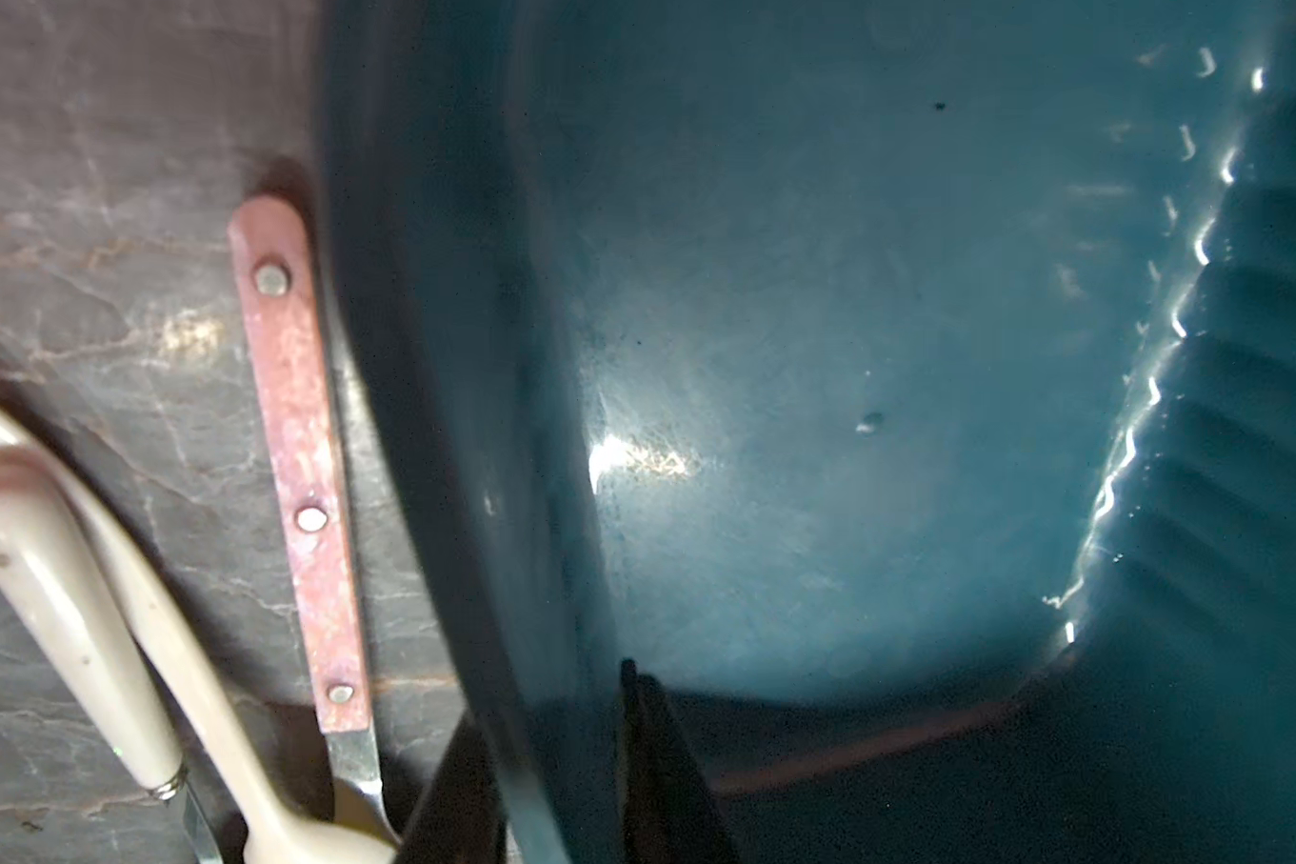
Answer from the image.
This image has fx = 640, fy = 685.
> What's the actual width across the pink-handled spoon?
About 0.013 m.
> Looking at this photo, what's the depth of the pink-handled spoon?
About 0.118 m.
